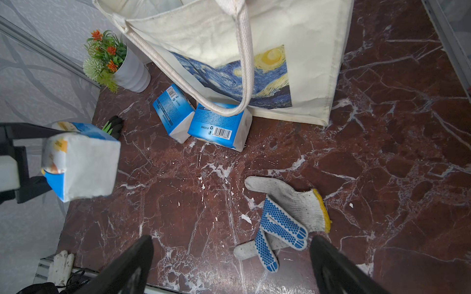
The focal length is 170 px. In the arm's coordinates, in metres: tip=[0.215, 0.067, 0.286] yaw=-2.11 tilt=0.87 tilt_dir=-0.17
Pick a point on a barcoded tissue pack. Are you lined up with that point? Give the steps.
Barcoded tissue pack: at (223, 131)
Going straight down, the gripper lands at: (283, 219)
Offset right in the image ≈ -0.107 m
Offset up in the image ≈ 0.169 m
Image right, in the arm's axes = (cos(yaw), sin(yaw)) = (cos(-2.11), sin(-2.11)) = (-0.513, -0.858)
Image up, in the arm's axes = (-sin(yaw), cos(yaw)) = (0.858, -0.513)
Move = offset right × image right + offset up × image up = -0.107 × (-0.513, -0.858) + 0.169 × (0.858, -0.513) = (0.200, 0.005) m
New position = tip + move = (0.215, 0.067) + (0.200, 0.005) = (0.415, 0.072) m
Length of the move = √(0.200² + 0.005²) = 0.200 m
Lined up (within 0.02 m)? 0.200 ≥ 0.02, so no
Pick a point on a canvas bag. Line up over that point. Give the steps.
Canvas bag: at (233, 49)
Going straight down, the gripper lands at: (283, 219)
Offset right in the image ≈ -0.018 m
Offset up in the image ≈ 0.192 m
Image right, in the arm's axes = (cos(yaw), sin(yaw)) = (cos(-2.11), sin(-2.11)) = (-0.513, -0.858)
Image up, in the arm's axes = (-sin(yaw), cos(yaw)) = (0.858, -0.513)
Move = offset right × image right + offset up × image up = -0.018 × (-0.513, -0.858) + 0.192 × (0.858, -0.513) = (0.174, -0.083) m
New position = tip + move = (0.215, 0.067) + (0.174, -0.083) = (0.389, -0.016) m
Length of the move = √(0.174² + (-0.083)²) = 0.193 m
Lined up already (within 0.02 m)? 0.193 ≥ 0.02, so no
